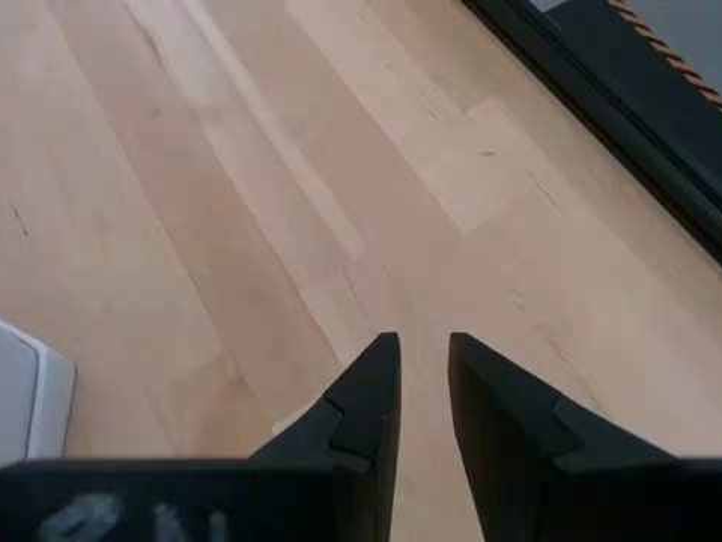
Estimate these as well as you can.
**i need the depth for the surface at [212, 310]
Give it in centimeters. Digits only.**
27.0

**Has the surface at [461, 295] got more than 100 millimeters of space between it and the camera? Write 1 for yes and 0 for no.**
1

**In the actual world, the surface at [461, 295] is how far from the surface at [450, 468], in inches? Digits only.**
3.4

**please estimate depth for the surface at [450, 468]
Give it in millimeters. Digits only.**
232

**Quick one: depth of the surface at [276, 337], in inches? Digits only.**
10.3

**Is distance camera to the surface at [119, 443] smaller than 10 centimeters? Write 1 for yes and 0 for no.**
0

